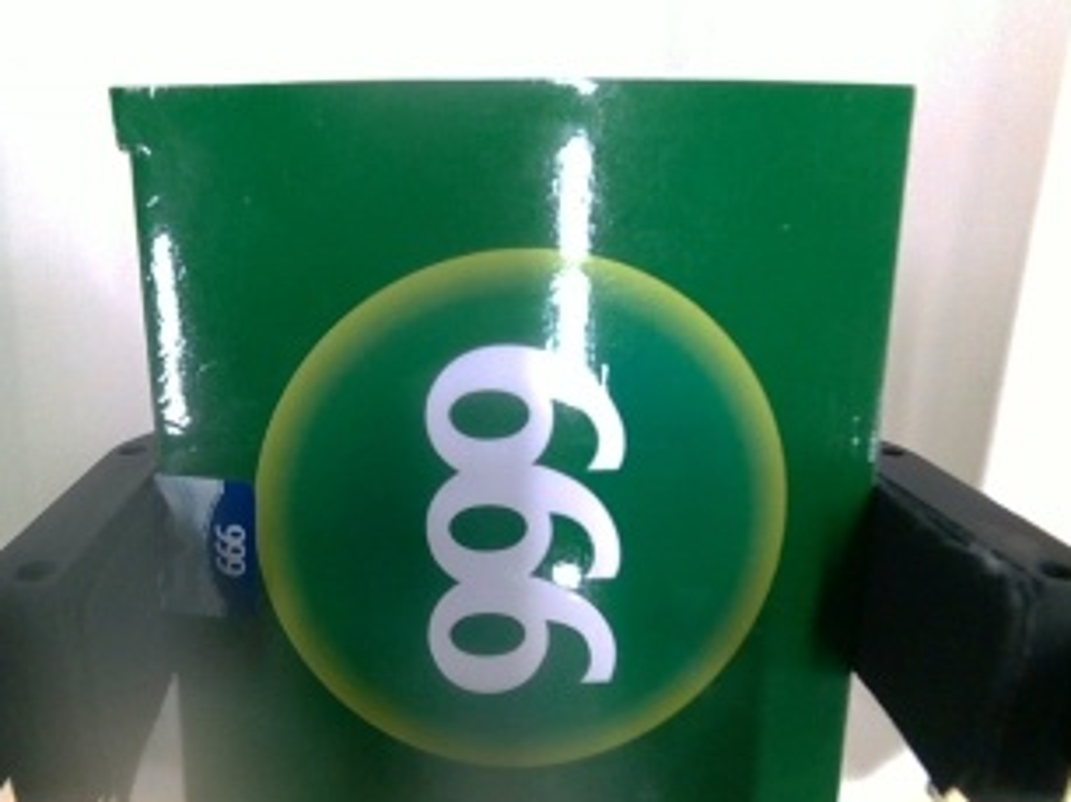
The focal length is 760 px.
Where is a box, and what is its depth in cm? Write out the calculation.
Pixel: (516, 698)
Endpoints: (162, 460), (873, 460)
Apparent span = 873 - 162 = 711 px
Physical span ~ 7.4 cm
Distance from the camera = focal length * physical span / apparent span = 760 * 7.4 / 711 = 7.9 cm
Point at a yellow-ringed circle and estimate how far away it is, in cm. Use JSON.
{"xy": [516, 457], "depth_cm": 7.6}
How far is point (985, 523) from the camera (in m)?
0.072
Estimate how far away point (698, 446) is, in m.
0.076
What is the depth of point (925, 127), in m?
0.232
